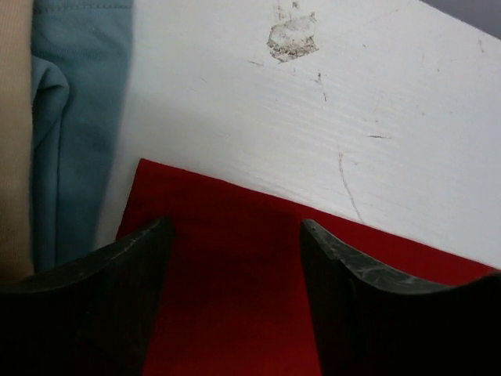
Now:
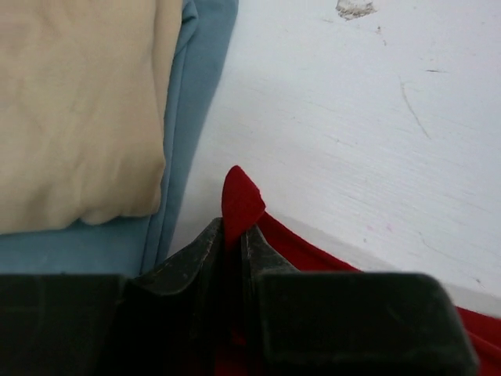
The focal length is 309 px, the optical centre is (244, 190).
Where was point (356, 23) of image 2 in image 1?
[292, 68]
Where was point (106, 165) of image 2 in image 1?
out of view
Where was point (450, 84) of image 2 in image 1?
[393, 154]
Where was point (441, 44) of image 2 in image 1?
[389, 99]
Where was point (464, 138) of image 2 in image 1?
[399, 221]
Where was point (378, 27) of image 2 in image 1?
[318, 75]
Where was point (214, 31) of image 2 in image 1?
[99, 92]
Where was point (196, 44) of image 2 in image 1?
[73, 114]
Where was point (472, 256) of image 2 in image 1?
hidden
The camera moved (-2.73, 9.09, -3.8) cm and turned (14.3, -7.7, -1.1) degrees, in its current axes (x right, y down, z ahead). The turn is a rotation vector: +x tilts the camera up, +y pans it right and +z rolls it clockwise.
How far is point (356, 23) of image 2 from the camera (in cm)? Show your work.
Match in image 1: (292, 68)
Lens distortion: small
Without the rotation = (292, 68) rotated by (-14.3, 7.7, 1.1) degrees = (333, 150)
Disparity in y = 150 - 23 = 127 px
Pixels from centre = 150 - 190 = -40 px
Depth = (focal length × move down - pixels from centre × move ahead) / disparity = (309 × 9.09 - (-40) × (-3.8)) / 127 = (2808.81 - 152) / 127 = 2656.81 / 127 = 20.9 cm
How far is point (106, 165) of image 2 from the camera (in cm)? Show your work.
Match in image 1: out of view, so can't triangulate
Estimated depth ≈ 11.5 cm
